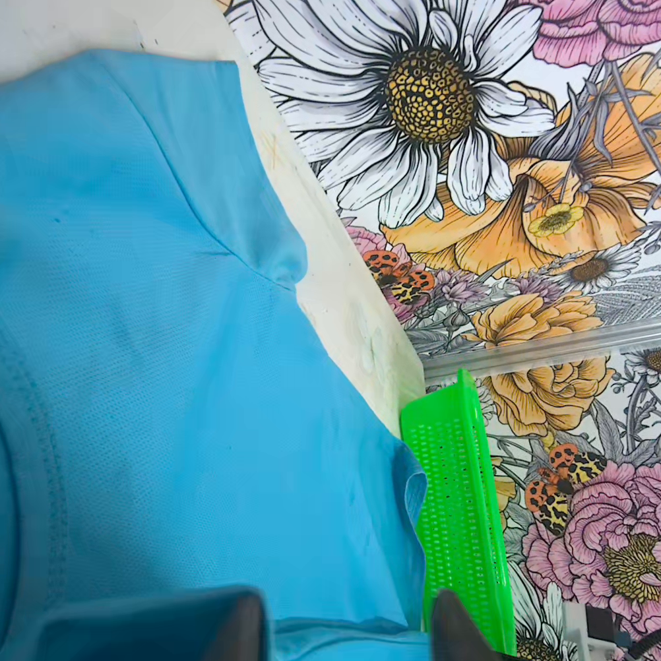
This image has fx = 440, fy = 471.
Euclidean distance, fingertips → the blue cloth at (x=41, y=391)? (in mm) ~121 mm
